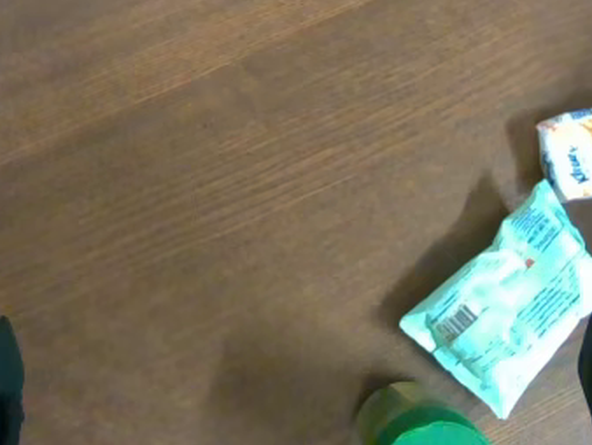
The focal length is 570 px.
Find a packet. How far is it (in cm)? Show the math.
Location: (496, 319)
Edges: (450, 372), (582, 239)
Apparent span = √((582 - 450)² + (372 - 239)²) = 187 px
Actual span ≈ 11.2 cm
Distance = focal length · actual span / apparent span = 570 · 11.2 / 187 = 34.1 cm
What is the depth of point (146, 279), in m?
0.366
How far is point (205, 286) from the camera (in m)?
0.366
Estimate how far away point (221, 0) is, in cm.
40.1
